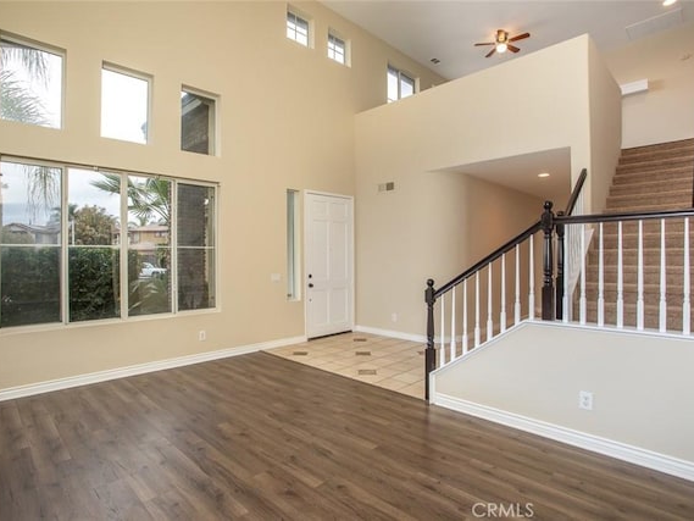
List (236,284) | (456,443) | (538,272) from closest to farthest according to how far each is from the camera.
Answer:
(456,443) → (236,284) → (538,272)

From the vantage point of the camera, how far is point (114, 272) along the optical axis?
14.5 ft

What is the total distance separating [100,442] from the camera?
285cm

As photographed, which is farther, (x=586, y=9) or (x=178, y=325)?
(x=586, y=9)

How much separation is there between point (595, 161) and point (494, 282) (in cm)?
286

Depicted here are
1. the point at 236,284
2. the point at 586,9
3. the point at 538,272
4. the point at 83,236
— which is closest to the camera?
the point at 83,236

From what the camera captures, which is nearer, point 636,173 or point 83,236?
point 83,236

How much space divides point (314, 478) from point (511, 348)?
73.2 inches

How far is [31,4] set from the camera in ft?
12.4

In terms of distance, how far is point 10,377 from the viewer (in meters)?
3.68

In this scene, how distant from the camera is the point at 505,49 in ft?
23.6

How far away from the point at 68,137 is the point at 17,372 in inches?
98.8

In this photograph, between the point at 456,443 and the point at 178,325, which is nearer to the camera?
the point at 456,443

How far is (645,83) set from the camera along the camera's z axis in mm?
7791

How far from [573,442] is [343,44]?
7166mm

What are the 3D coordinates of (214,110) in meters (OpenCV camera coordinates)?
(-1.90, -2.14, 5.33)

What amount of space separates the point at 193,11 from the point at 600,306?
227 inches

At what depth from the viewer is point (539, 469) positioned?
2.57 m

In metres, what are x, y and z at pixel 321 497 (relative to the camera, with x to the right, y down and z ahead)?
(-0.15, 1.40, 2.24)

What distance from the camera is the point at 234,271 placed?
213 inches

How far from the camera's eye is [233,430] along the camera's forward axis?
308 centimetres

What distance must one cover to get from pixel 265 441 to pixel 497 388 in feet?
6.45

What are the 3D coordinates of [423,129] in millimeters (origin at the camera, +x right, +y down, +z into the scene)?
(1224, -2093, 6133)
